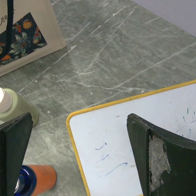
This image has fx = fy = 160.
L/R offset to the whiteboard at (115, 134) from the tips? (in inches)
Right: 2.3 inches.
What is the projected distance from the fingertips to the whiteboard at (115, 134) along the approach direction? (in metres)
~0.055 metres.
